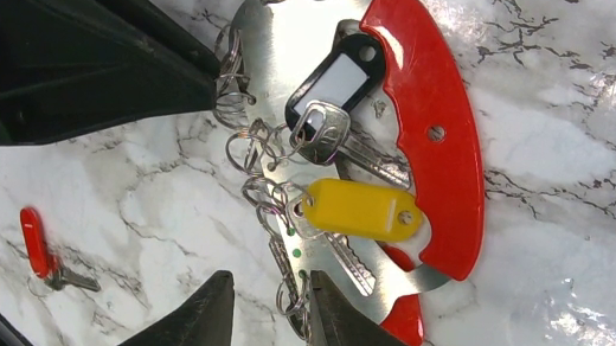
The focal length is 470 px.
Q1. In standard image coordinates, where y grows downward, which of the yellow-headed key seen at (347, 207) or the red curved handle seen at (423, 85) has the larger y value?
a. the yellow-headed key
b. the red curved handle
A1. a. the yellow-headed key

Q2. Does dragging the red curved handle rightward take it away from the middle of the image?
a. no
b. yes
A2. b. yes

